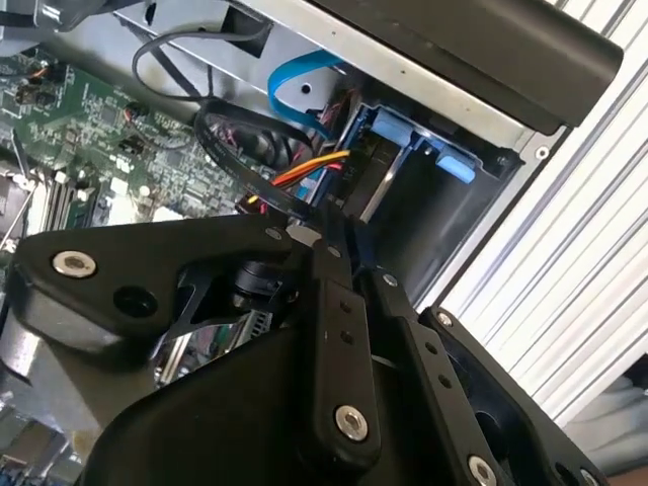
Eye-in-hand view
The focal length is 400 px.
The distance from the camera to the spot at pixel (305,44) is 20.7 centimetres.
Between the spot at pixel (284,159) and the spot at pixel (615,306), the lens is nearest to the spot at pixel (284,159).
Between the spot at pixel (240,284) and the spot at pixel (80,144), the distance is 29.6 centimetres.
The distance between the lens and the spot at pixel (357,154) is 16.9 centimetres.
